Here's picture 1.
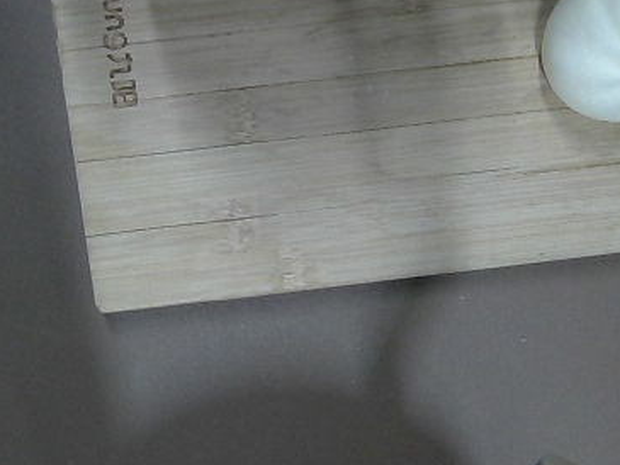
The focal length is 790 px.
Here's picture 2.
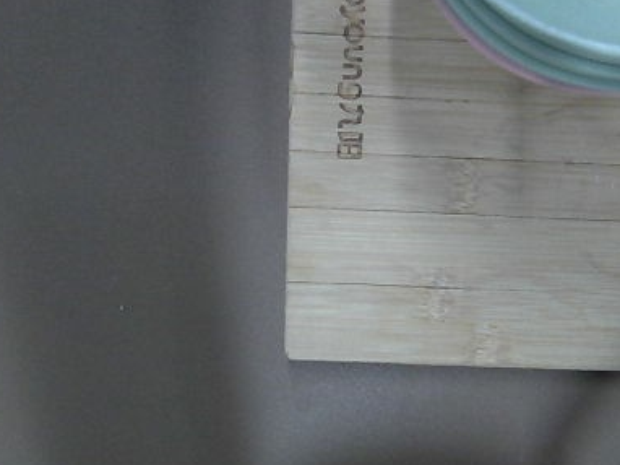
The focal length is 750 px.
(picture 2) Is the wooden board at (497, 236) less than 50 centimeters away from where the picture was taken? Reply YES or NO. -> YES.
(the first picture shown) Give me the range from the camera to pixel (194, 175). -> Looks like 32.2 centimeters.
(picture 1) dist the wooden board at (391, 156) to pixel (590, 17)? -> That's roughly 9.0 centimeters.
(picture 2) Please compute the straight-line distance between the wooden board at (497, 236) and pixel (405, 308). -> Close to 4.8 centimeters.
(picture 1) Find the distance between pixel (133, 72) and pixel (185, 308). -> Somewhere around 10.3 centimeters.
